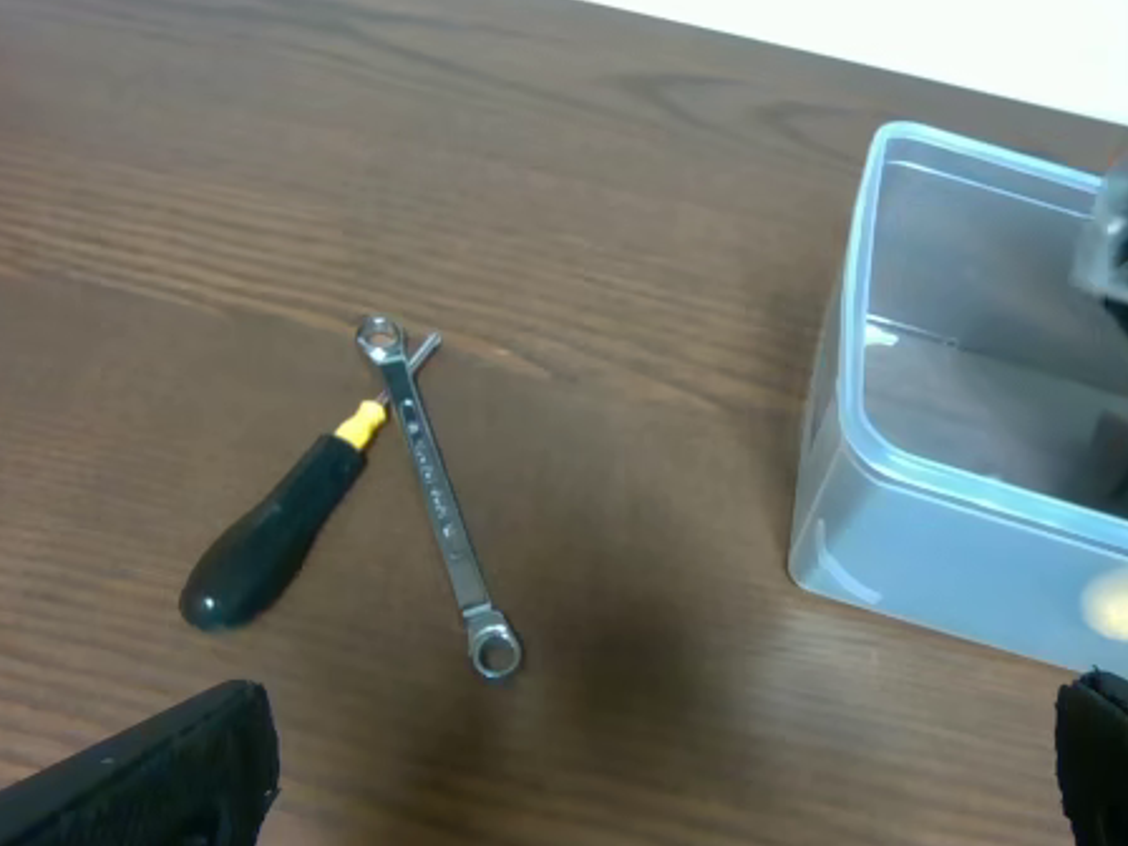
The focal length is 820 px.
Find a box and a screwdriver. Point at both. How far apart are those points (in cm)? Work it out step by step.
Box: at (970, 444), depth ≈ 37.0 cm
Screwdriver: at (248, 567), depth ≈ 26.0 cm
Offset in the image plane ≈ 27.3 cm
Depth offset = 37.0 − 26.0 = 11.0 cm
Total distance = √(offset in the image plane² + depth offset²) = √(27.3² + 11.0²) = 29.4 cm
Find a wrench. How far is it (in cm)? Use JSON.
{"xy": [494, 643], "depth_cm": 27.3}
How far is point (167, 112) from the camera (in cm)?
41.8
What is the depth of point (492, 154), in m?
0.44
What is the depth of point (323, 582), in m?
0.28
